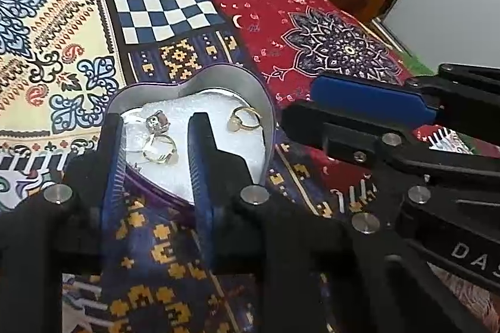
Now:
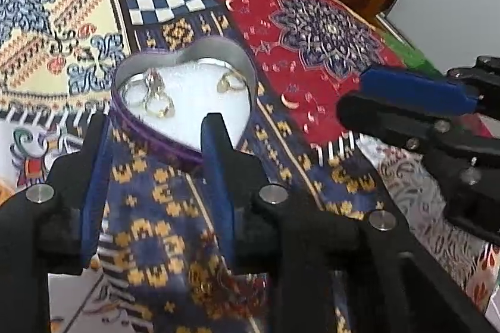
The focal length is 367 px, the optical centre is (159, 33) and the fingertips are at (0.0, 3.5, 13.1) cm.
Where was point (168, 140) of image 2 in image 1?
[168, 195]
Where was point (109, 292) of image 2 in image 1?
out of view
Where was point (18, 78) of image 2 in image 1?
out of view
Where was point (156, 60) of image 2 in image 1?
[156, 93]
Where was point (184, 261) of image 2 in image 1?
[189, 330]
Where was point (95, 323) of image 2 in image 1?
out of view
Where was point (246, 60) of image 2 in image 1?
[259, 91]
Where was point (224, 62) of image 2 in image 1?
[234, 93]
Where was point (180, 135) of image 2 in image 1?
[184, 186]
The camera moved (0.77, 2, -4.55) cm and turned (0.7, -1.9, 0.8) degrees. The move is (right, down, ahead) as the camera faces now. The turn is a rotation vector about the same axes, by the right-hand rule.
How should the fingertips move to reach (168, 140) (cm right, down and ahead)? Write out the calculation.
Match in image 1: (168, 195)
Lens distortion: too large to triangulate
Depth by eye: about 21.4 cm
Right of the camera: about 0.6 cm
Down from the camera: about 6.5 cm
Offset = (right, down, depth) - fingertips = (0.6, 6.5, 21.4) - (0.0, 3.5, 13.1) = (0.6, 3.0, 8.3) cm
Between the fingers? no
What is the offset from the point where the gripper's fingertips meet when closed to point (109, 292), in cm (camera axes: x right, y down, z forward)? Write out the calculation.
Match in image 1: out of view, so can't triangulate
Depth by eye: about 15.6 cm
Right of the camera: about -2.6 cm
Down from the camera: about 13.7 cm
Offset = (right, down, depth) - fingertips = (-2.6, 13.7, 15.6) - (0.0, 3.5, 13.1) = (-2.6, 10.2, 2.5) cm
Between the fingers? no
